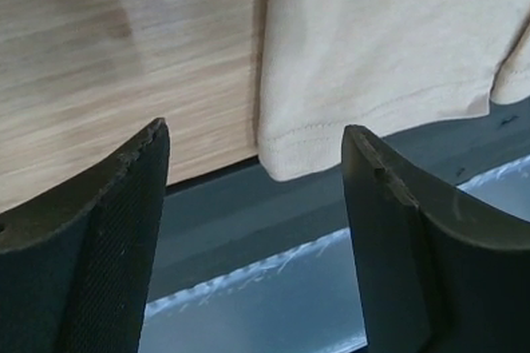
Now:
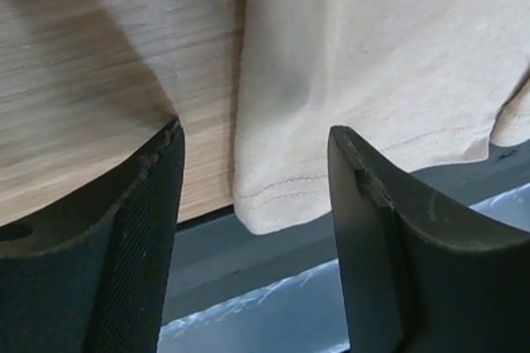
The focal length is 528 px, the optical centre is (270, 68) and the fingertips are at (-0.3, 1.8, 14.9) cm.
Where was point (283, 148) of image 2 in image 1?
[304, 92]
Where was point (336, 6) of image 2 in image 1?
out of view
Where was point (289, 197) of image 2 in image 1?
[308, 142]
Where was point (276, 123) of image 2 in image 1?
[297, 65]
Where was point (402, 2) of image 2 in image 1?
out of view
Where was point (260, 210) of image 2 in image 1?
[282, 154]
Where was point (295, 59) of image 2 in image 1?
out of view
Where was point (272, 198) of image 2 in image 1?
[293, 143]
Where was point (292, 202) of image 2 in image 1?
[311, 148]
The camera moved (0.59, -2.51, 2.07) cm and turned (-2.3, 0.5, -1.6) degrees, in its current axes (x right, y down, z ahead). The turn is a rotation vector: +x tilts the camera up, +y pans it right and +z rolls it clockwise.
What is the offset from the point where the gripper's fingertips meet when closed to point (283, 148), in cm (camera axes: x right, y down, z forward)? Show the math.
Same point in image 1: (304, 92)
Lens distortion: small
Without the rotation = (304, 92) rotated by (2.3, -0.5, 1.6) degrees = (299, 72)
Disparity in y = 72 − 148 = -76 px
Pixels from centre = 72 − 68 = 4 px
Depth = (focal length × move down − pixels from centre × move ahead) ÷ disparity = (528 × (-2.51) − 4 × 2.07) ÷ (-76) = (-1325.28 − 8.28) ÷ (-76) = -1333.56 ÷ (-76) = 17.5 cm
Right of the camera = (x − centre x) × depth ÷ focal length = (283 − 270) × 17.5 ÷ 528 = 0.4 cm
Down from the camera = (y − centre y) × depth ÷ focal length = (148 − 68) × 17.5 ÷ 528 = 2.7 cm
Offset = (right, down, depth) − fingertips = (0.4, 2.7, 17.5) − (-0.3, 1.8, 14.9) = (0.7, 0.9, 2.6) cm
If I closed now, would that point be between the fingertips? no
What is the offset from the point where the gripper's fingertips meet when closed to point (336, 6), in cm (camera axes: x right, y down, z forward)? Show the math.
Same point in image 1: out of view, so can't triangulate
Depth ≈ 13.0 cm
Right of the camera = (x − centre x) × depth ÷ focal length = (336 − 270) × 13.0 ÷ 528 = 1.6 cm
Down from the camera = (y − centre y) × depth ÷ focal length = (6 − 68) × 13.0 ÷ 528 = -1.5 cm
Offset = (right, down, depth) − fingertips = (1.6, -1.5, 13.0) − (-0.3, 1.8, 14.9) = (1.9, -3.3, -1.9) cm
If I closed now, would that point be between the fingertips? no
